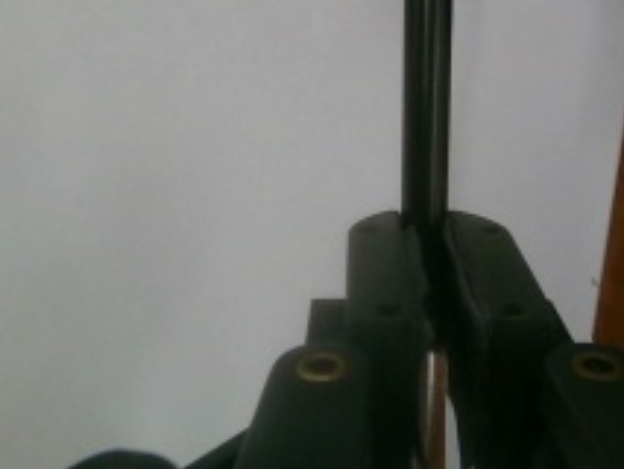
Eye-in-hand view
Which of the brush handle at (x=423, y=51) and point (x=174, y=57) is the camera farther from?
point (x=174, y=57)

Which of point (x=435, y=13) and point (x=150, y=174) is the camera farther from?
point (x=150, y=174)

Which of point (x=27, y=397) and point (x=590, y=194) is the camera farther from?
point (x=590, y=194)

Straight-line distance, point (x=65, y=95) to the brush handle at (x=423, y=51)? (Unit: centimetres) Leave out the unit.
18.4

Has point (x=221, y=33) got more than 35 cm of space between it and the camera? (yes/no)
No.

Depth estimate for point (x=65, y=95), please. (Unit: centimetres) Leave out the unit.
23.3

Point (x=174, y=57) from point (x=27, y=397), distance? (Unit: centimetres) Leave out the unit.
13.1

